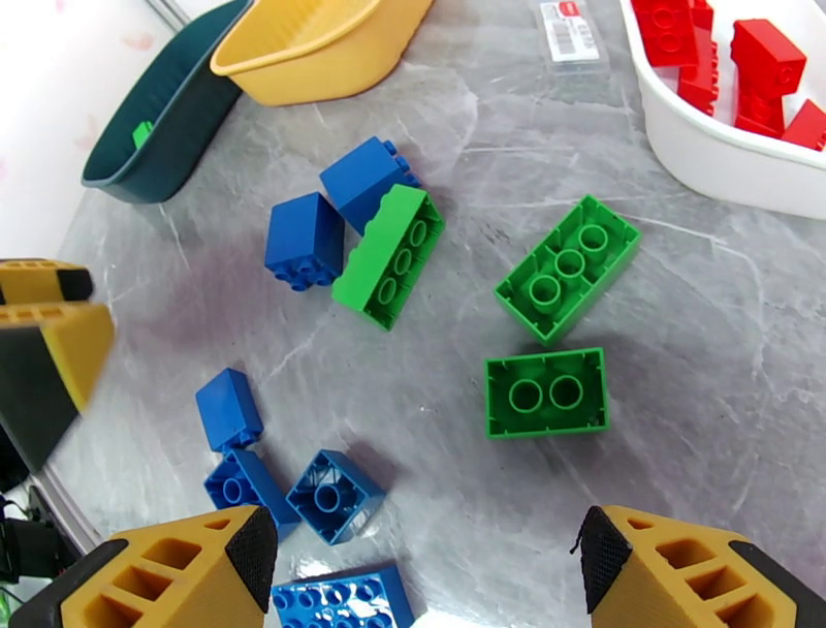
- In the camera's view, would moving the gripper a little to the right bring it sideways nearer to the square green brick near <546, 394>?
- Yes.
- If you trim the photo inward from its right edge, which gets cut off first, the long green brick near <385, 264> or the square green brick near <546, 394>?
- The square green brick.
